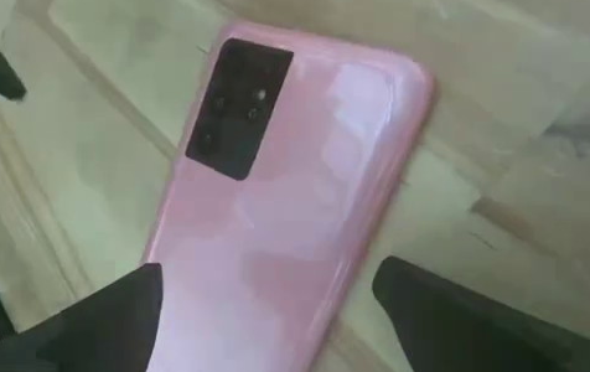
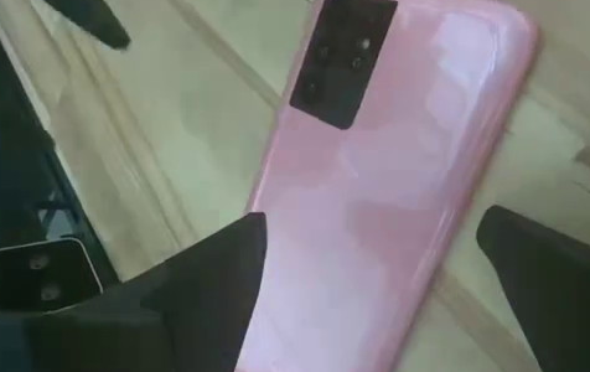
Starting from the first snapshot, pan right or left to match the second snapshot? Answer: Left
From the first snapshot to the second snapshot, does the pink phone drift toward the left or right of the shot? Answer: Right
